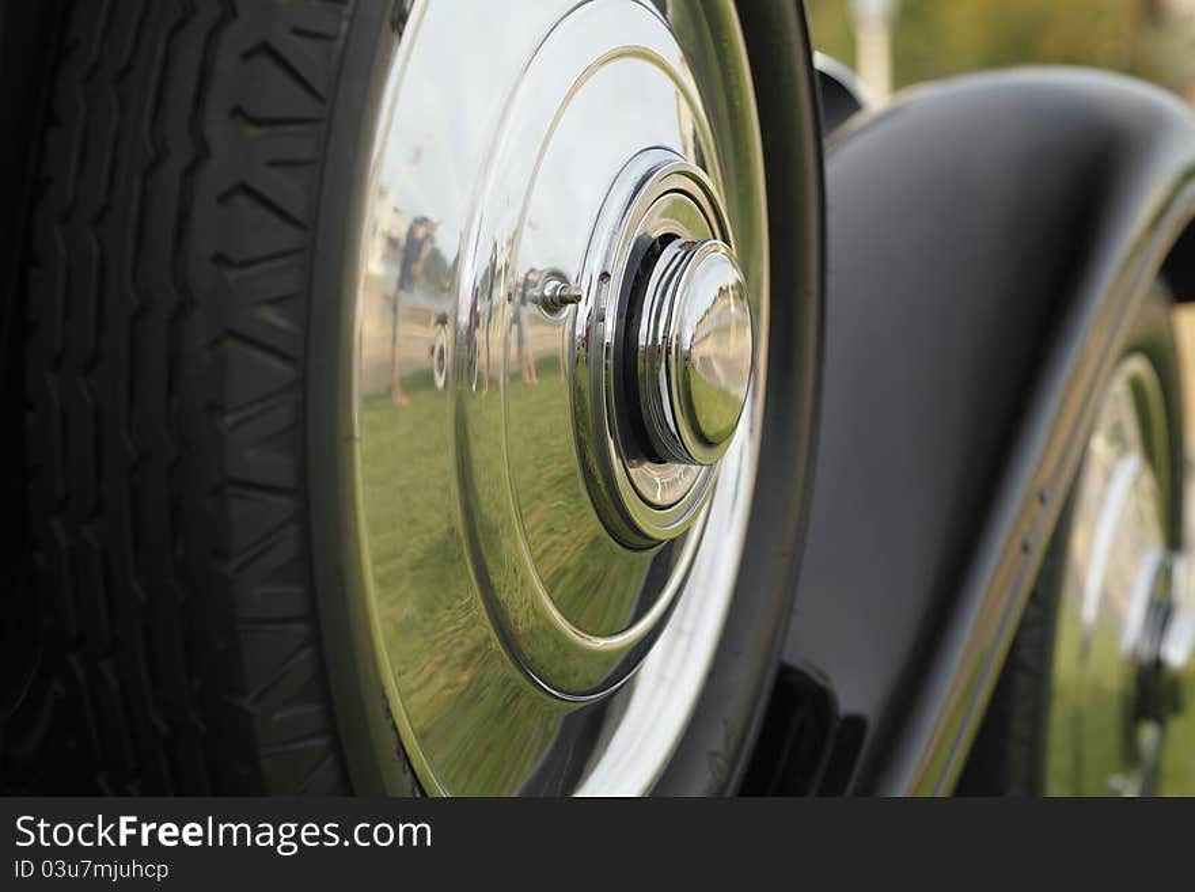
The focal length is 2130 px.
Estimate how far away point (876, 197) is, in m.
2.311
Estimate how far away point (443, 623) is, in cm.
150.0
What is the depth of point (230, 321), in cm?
130.7
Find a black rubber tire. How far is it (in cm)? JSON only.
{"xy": [1036, 630], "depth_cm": 228.7}
